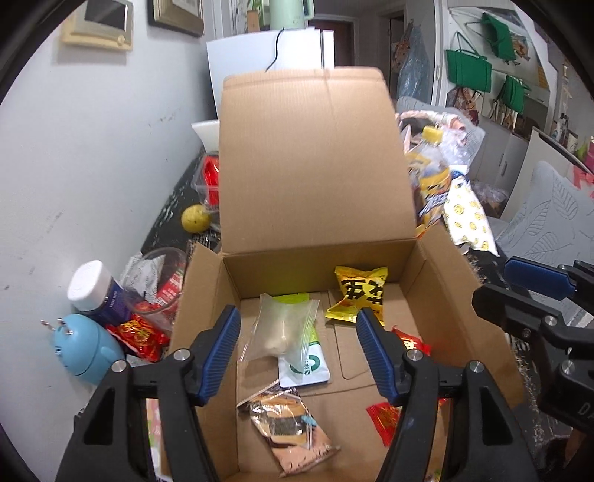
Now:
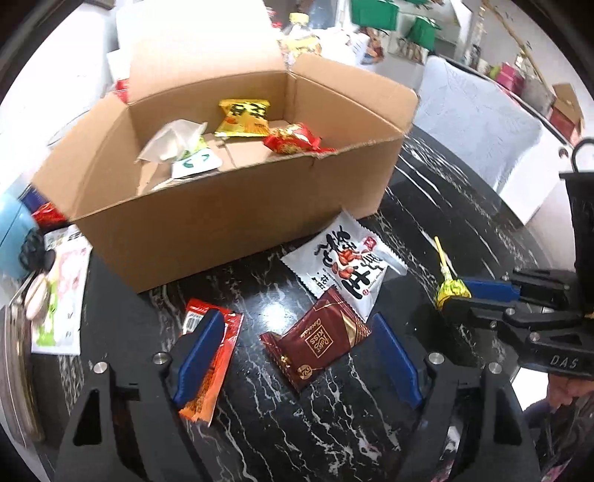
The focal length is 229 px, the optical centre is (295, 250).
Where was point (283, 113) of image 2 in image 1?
[398, 277]
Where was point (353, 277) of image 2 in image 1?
out of view
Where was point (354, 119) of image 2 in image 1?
hidden
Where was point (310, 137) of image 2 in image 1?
hidden
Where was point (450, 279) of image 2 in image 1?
out of view
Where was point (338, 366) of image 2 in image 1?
out of view
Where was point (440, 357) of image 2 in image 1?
on the gripper
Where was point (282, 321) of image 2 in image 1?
out of view
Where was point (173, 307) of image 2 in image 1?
out of view
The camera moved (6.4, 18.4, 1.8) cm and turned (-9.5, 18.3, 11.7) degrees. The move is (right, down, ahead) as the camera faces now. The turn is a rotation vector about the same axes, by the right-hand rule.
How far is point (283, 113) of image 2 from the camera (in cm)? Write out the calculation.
Match in image 1: (398, 277)
Lens distortion: too large to triangulate
Depth ≈ 31.7 cm
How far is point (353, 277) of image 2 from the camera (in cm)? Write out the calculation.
Match in image 1: out of view, so can't triangulate
Depth ≈ 14.9 cm
